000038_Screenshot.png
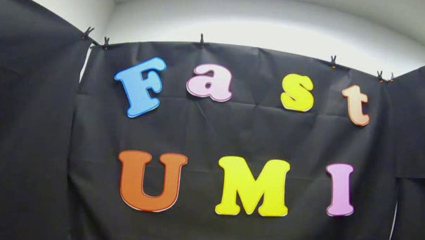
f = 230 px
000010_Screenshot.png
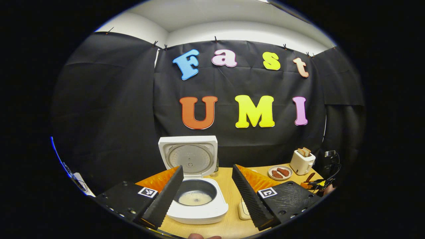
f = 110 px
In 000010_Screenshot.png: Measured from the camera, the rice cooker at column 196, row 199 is 359 millimeters away.
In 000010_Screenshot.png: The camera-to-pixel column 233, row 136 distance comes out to 802 millimeters.
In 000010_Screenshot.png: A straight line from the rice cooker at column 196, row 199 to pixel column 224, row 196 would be 143 millimeters long.
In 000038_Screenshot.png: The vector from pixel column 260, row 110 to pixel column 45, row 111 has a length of 954 millimeters.
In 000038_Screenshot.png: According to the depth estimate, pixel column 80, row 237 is 774 millimeters from the camera.
